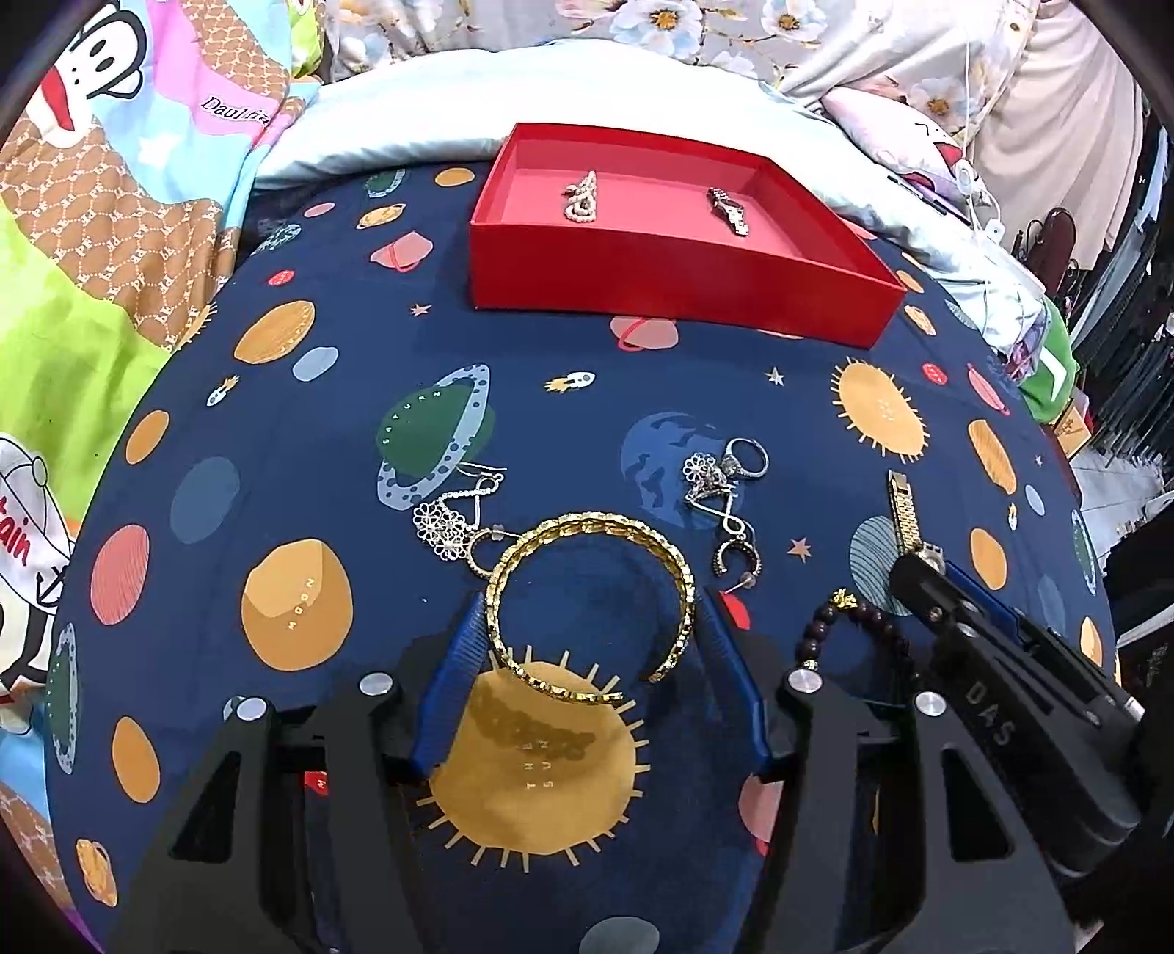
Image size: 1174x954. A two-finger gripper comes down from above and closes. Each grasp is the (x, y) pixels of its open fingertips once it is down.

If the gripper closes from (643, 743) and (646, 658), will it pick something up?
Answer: No

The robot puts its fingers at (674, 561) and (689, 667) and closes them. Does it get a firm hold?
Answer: No

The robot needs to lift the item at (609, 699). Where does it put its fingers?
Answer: [[584, 741], [588, 655]]

